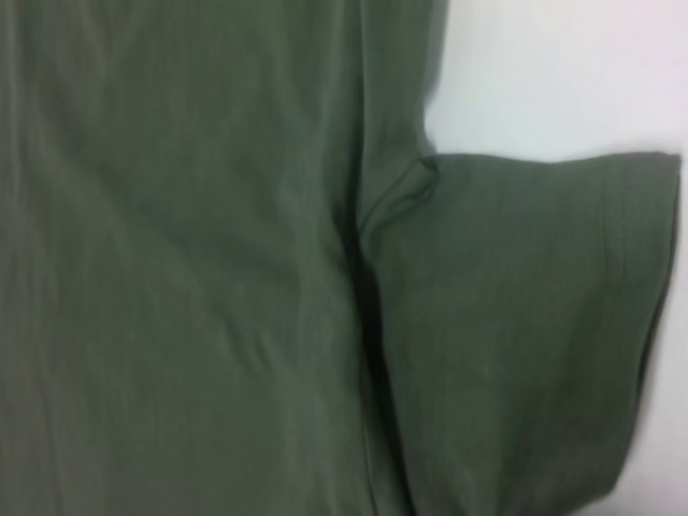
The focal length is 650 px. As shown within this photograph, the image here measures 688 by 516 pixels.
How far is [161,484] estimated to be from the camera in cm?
26.8

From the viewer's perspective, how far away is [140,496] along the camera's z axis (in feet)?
0.897

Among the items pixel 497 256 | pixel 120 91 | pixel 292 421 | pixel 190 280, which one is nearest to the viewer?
pixel 497 256

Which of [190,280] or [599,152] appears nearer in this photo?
[599,152]

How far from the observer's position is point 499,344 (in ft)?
0.679

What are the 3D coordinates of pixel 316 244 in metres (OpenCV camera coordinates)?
(-0.012, -0.006, 0.231)

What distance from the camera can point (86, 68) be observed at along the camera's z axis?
0.327m

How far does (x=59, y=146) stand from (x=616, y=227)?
26.6 cm

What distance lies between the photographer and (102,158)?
0.312 m

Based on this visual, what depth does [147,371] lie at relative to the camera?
279 mm

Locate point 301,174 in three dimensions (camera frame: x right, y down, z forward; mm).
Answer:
(-18, -33, 246)

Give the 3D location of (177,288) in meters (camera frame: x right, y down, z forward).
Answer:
(-0.073, 0.012, 0.277)

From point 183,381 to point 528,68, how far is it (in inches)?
7.00

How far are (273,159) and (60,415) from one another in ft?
0.521

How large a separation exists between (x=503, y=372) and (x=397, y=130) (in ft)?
0.290

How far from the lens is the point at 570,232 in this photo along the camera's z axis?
0.658 ft

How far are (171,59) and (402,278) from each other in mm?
157

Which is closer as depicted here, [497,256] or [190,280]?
[497,256]

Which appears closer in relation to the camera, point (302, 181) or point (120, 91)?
point (302, 181)

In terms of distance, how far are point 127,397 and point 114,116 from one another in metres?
0.132

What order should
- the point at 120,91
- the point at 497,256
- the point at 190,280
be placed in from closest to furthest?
the point at 497,256 < the point at 190,280 < the point at 120,91

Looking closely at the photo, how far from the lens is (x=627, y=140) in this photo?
7.76 inches

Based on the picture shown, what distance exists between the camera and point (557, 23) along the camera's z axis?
0.697 ft
